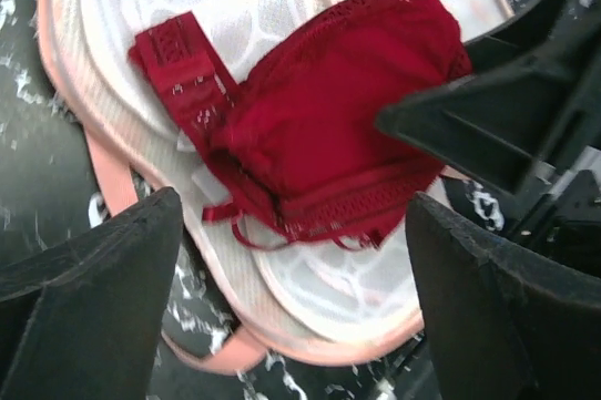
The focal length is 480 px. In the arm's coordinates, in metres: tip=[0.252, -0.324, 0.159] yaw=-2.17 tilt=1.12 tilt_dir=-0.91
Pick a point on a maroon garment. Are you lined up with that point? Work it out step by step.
Maroon garment: pixel (319, 176)
Where the gripper would land if it went straight down: (160, 206)
Gap right in the image ≈ 0.068 m
Gap up in the image ≈ 0.015 m
Image right, in the arm's axes = (cos(yaw), sin(yaw)) = (cos(-2.17), sin(-2.17)) = (-0.564, -0.826)
Image up, in the arm's axes = (-sin(yaw), cos(yaw)) = (0.826, -0.564)
Move = gap right × image right + gap up × image up = 0.068 × (-0.564, -0.826) + 0.015 × (0.826, -0.564) = (-0.026, -0.065) m
Goal = tip + move = (0.252, -0.324) + (-0.026, -0.065) = (0.226, -0.389) m
Distance to move = √((-0.026)² + (-0.065)²) = 0.070 m
Lined up (within 0.02 m)? 0.070 ≥ 0.02, so no
